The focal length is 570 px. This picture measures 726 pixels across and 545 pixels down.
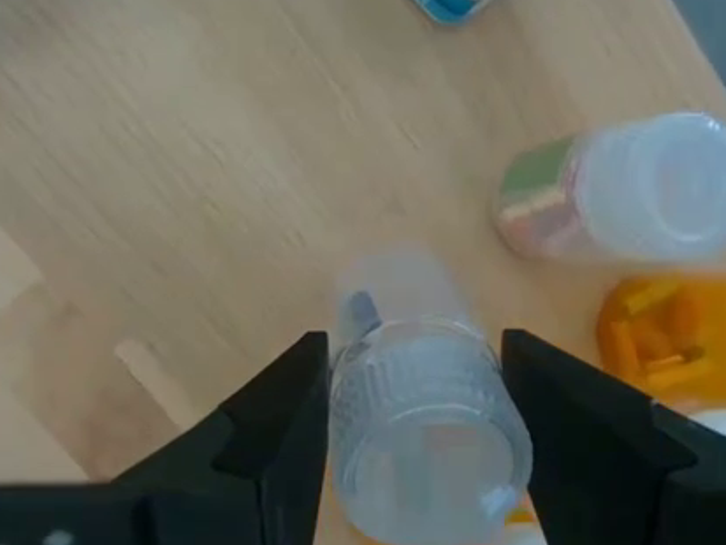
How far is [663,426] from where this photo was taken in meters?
0.07

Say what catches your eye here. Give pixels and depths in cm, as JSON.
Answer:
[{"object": "bottle", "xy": [428, 429], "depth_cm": 8.6}]

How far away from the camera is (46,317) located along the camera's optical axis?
0.28m

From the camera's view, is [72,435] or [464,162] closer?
[464,162]

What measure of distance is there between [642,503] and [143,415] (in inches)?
10.79

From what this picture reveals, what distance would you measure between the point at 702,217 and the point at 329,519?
12.4 centimetres

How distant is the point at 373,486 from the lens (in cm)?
8.9

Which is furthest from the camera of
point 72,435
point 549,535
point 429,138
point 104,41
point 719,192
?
point 72,435

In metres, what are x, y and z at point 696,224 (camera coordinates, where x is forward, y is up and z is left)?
(0.115, 0.010, -0.068)

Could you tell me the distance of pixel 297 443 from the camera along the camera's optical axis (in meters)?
0.08

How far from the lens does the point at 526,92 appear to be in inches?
6.80

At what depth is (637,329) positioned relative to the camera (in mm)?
173

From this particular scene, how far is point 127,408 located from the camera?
0.29 meters

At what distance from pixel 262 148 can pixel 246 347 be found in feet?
0.18

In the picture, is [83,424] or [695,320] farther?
[83,424]

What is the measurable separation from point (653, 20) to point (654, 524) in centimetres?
17.4

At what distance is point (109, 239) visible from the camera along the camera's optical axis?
14.9cm

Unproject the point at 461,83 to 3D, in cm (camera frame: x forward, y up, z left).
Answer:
(16.8, 5.6, -2.9)
